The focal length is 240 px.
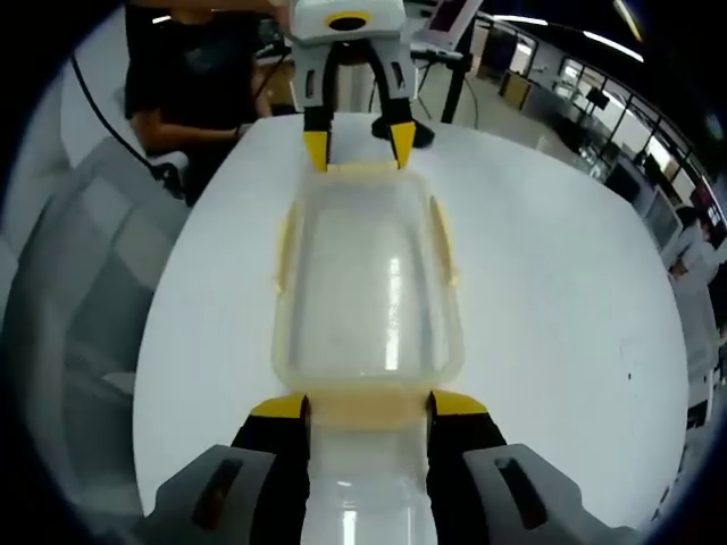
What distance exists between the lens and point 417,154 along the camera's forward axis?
1.024 ft

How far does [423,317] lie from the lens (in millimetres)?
183

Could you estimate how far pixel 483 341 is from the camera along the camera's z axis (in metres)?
0.183

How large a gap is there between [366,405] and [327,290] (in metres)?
0.104

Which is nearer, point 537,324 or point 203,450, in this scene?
point 203,450

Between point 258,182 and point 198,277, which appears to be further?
point 258,182

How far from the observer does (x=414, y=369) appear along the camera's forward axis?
161 mm

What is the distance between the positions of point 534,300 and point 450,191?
0.164 m

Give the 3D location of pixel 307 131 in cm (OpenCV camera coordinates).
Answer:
(-4.9, -12.3, 16.8)

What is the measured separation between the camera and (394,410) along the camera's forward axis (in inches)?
4.28

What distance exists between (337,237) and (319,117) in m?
0.110

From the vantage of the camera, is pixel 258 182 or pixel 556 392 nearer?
pixel 556 392

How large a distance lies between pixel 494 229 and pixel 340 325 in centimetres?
20.5

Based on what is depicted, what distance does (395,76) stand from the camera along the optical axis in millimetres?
139

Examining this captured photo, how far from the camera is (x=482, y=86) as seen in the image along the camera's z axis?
332.9 centimetres

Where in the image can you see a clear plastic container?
(366, 278)

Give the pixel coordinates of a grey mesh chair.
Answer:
(80,261)

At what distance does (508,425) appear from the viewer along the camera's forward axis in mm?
147

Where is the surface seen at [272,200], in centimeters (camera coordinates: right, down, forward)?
(-10.7, -8.9, 24.8)

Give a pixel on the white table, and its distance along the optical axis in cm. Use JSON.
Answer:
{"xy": [557, 295], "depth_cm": 21.1}
